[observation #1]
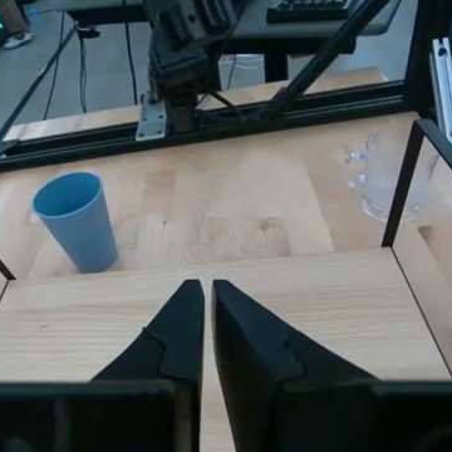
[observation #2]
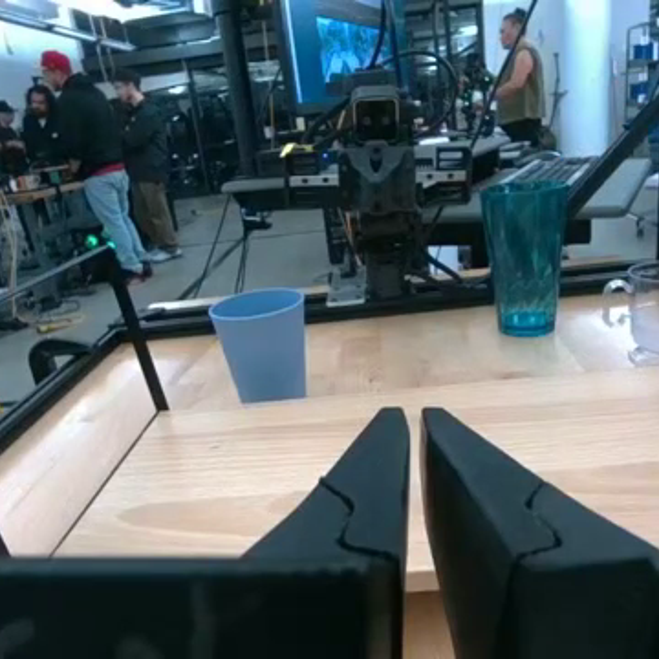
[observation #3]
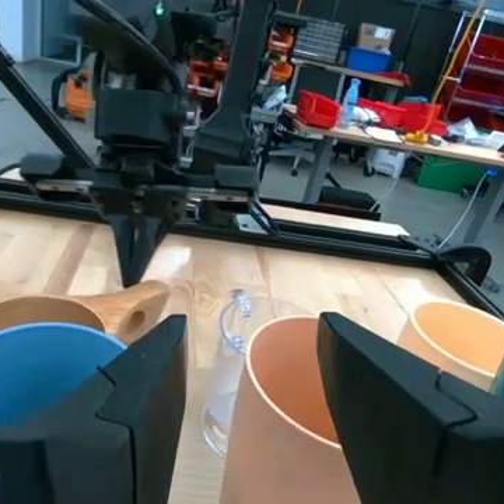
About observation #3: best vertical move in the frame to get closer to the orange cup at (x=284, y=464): down
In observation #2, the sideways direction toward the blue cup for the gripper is left.
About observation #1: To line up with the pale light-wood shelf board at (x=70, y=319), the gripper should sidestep left.
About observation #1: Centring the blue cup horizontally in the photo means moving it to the right.
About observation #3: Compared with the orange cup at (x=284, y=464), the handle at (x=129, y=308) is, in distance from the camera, farther.
